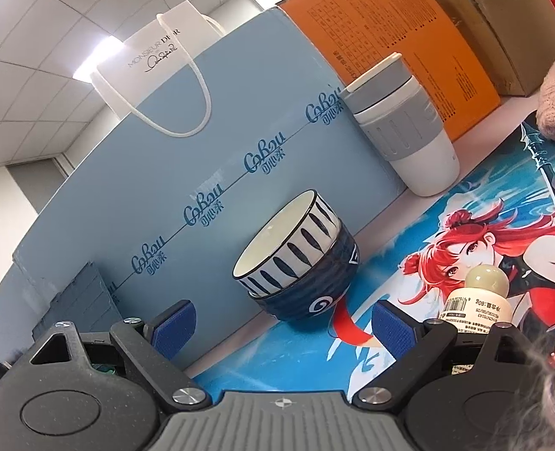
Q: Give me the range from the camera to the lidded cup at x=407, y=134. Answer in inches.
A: 10.8 in
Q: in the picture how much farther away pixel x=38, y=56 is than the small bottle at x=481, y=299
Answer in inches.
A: 61.1 in
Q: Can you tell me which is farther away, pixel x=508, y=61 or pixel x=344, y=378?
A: Pixel x=508, y=61
